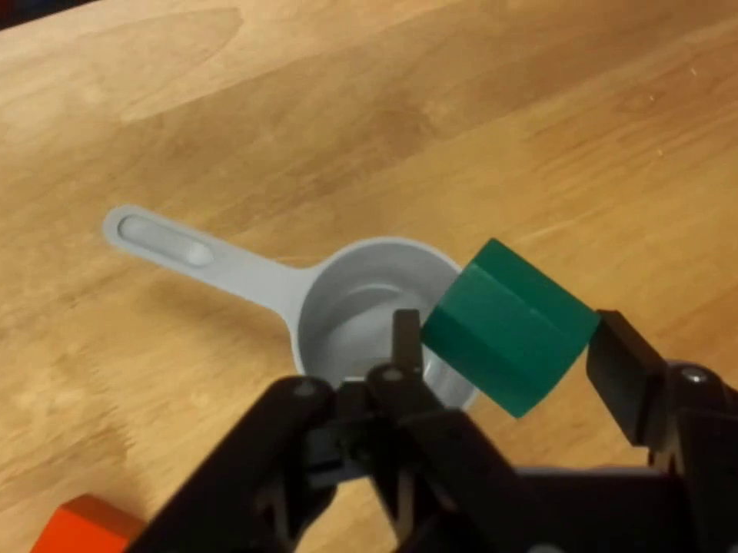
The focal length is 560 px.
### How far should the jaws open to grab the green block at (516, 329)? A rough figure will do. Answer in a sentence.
The width across the green block at (516, 329) works out to 39mm.

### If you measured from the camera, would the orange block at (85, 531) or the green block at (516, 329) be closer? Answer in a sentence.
Weighing the orange block at (85, 531) against the green block at (516, 329) for camera distance, the nearer is the green block.

